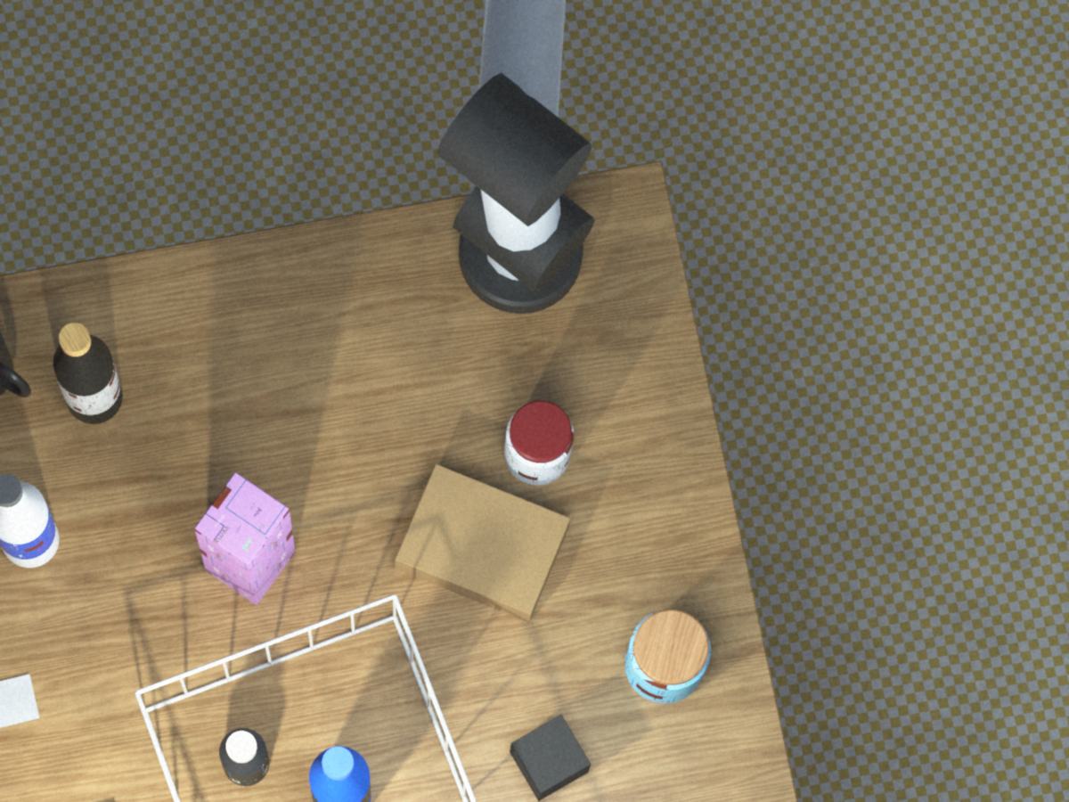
1. Depth of the jar at pixel (667,656) from the viewer in feet? No need to be exact. Number only.
11
2. Looking at this photo, what's the depth of the box at pixel (246,538) in feet? No need to be exact. Number only.
11
3. How far into the scene is the bottle at pixel (26,524), counting from the camera in feet? No need to be exact. Number only.
11
4. Quick one: depth of the spot at pixel (542,223) in feet? No need to be exact. Number only.
11
5. Which one's nearer, the spot at pixel (189,29) or the spot at pixel (124,773)?
spot at pixel (124,773)
6. How far are the spot at pixel (175,789) and the bottle at pixel (26,524) from each other in feet? No need to be exact. Number only.
1
7. Give me the depth of the spot at pixel (455,191). Use feet. No need to be exact. Number only.
15
8. What's the depth of the spot at pixel (175,789) in this frame in feet? No need to be exact. Number only.
12
